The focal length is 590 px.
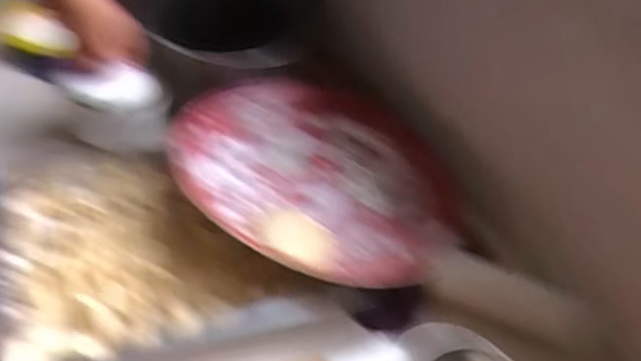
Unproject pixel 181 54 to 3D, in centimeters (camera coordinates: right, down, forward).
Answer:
(-18.9, -17.2, 80.0)

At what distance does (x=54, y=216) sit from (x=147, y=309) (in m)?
0.175

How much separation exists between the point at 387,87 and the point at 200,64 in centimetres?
29.0

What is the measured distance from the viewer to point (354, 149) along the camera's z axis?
32.52 inches

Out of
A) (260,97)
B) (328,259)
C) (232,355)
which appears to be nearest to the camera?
(232,355)

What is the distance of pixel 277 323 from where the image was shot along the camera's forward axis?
0.589m

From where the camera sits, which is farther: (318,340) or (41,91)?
(41,91)

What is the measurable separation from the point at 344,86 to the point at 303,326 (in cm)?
42.8

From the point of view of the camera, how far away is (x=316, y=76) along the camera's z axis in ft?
2.835

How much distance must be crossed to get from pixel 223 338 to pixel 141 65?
40.2 centimetres

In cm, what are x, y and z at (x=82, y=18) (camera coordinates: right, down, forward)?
(-28.8, -19.7, 71.0)

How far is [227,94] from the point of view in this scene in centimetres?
79.4

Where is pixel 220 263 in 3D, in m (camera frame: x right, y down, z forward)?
(-0.112, 0.093, 0.662)

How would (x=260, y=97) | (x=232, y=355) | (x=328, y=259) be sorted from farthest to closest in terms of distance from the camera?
(x=260, y=97), (x=328, y=259), (x=232, y=355)

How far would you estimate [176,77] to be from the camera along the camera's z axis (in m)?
0.843

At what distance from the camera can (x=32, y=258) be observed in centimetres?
63.0

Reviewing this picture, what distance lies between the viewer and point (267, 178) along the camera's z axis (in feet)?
2.390

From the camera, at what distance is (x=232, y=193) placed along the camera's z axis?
0.697 metres

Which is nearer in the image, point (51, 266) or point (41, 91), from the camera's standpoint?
point (51, 266)

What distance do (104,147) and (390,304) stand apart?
16.48 inches

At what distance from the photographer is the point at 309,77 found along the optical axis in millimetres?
864

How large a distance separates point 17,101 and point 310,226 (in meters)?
0.505

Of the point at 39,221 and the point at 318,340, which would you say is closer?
the point at 318,340
